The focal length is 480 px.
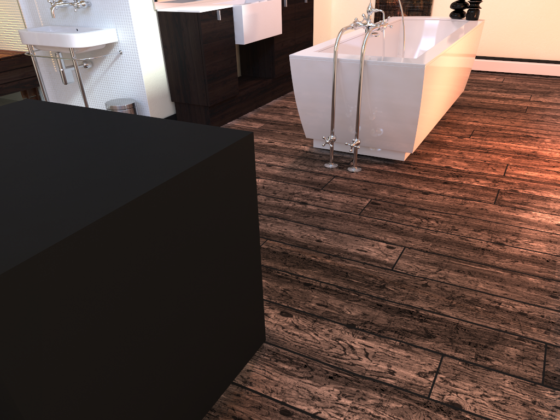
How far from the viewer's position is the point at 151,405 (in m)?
1.18

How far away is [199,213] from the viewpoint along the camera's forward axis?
3.72ft

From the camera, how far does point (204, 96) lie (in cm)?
361

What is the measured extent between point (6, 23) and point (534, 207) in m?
3.78

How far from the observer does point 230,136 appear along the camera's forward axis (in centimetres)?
123

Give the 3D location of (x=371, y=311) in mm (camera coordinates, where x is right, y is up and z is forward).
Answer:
(348, -312, 1841)

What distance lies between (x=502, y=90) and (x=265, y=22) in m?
2.42

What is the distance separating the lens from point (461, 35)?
3388 millimetres

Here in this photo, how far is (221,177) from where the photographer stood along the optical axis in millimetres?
1178

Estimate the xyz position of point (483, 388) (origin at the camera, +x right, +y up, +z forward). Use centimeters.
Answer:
(64, -50, 152)

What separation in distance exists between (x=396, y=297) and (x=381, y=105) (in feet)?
4.47

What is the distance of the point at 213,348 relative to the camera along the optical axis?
4.52 ft

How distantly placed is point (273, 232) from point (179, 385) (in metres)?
1.19

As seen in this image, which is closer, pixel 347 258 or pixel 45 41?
pixel 347 258

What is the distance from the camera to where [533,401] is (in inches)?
57.9

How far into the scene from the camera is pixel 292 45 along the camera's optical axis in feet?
15.0

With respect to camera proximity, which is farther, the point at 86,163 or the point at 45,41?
the point at 45,41

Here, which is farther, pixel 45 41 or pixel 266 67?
pixel 266 67

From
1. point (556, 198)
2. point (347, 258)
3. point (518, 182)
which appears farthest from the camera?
point (518, 182)

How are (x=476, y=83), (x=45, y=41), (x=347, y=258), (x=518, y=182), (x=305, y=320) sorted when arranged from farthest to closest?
(x=476, y=83) → (x=45, y=41) → (x=518, y=182) → (x=347, y=258) → (x=305, y=320)

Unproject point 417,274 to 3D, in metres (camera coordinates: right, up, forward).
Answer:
(0.58, -0.19, 2.04)

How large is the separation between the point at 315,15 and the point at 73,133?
5072mm

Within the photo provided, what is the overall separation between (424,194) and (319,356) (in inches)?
54.8
